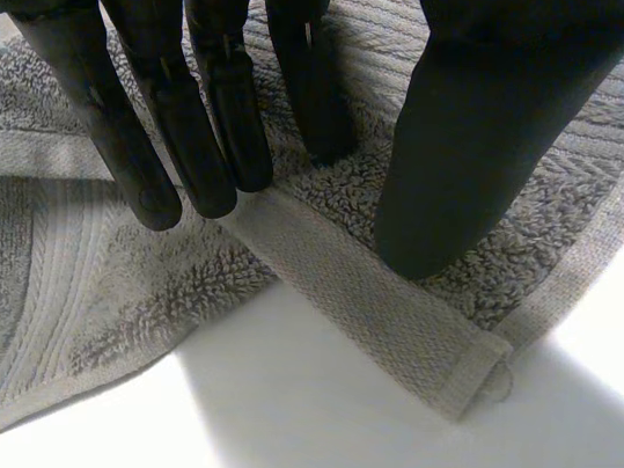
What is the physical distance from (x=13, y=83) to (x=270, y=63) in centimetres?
10.0

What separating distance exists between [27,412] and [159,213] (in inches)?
3.02

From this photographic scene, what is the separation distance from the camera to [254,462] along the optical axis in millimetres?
116

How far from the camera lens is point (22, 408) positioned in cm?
13.7

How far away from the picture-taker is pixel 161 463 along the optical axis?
120mm

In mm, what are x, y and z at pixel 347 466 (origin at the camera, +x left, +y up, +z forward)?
(-9, -58, 112)

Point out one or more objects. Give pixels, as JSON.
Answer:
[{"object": "towel", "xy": [35, 248]}]

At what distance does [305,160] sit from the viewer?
0.158m

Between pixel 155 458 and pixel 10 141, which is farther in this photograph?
pixel 10 141

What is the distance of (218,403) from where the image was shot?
0.128m

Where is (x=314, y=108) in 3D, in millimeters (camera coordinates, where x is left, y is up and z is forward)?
(-1, 42, 153)

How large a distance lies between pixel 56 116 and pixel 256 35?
3.36 inches

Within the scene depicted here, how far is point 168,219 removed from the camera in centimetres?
13.1

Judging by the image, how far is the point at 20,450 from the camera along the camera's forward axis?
0.130m

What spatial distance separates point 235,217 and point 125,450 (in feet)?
0.257

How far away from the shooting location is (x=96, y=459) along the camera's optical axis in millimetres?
124
